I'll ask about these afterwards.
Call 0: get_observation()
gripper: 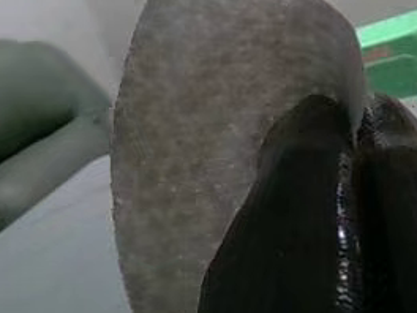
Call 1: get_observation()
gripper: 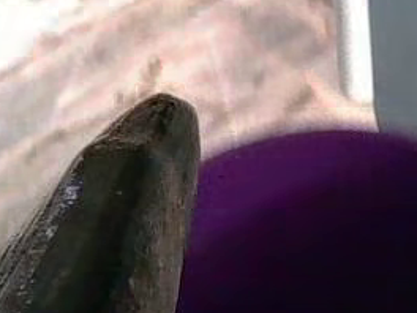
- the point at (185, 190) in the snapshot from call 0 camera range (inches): 4.4
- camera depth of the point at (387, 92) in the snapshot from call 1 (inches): 20.8
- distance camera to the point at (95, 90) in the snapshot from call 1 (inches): 58.3
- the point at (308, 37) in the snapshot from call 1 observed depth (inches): 54.4
